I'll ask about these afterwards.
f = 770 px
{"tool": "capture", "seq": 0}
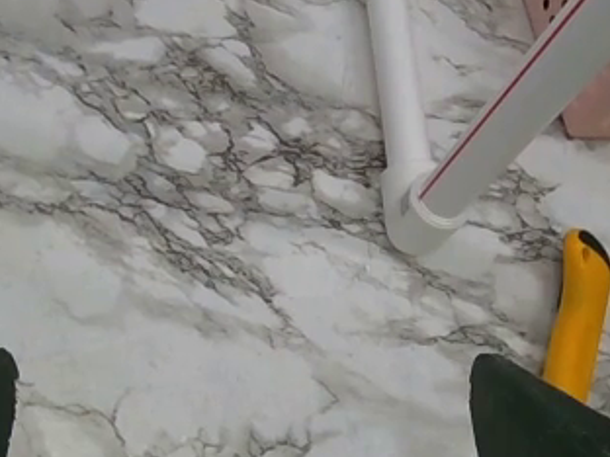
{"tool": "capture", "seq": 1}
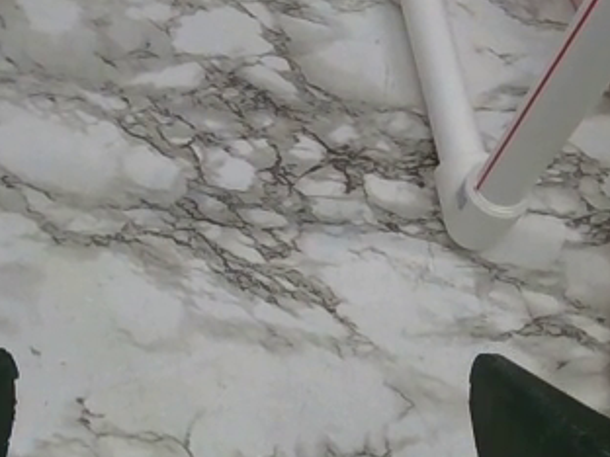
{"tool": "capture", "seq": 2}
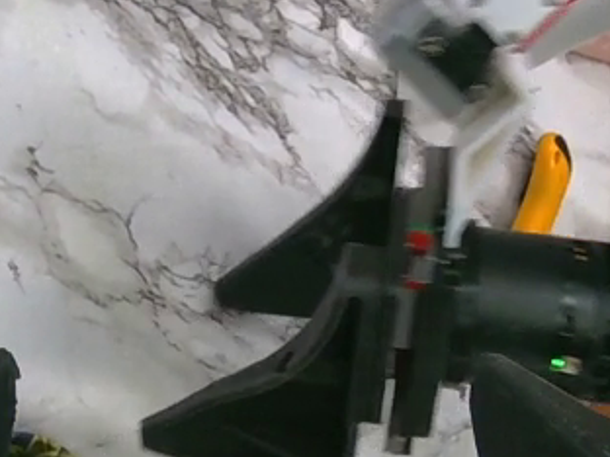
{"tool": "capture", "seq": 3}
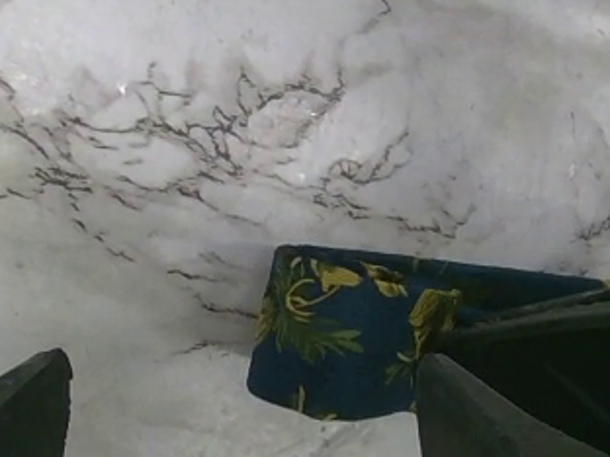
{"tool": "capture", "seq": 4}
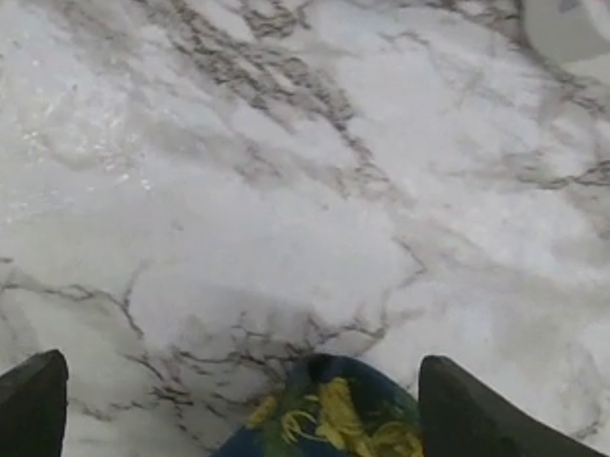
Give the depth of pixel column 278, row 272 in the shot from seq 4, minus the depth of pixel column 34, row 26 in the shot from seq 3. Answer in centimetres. 8.1 centimetres
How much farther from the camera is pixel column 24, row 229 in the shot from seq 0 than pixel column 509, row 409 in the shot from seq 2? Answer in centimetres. 25.3 centimetres
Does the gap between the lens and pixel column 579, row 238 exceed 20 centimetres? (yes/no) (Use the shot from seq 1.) yes
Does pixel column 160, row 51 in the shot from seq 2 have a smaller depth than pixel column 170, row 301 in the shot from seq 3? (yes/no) no
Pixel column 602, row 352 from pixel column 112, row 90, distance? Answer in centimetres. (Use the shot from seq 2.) roughly 24.7 centimetres
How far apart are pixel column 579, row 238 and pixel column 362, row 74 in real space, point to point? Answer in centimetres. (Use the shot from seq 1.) roughly 15.6 centimetres
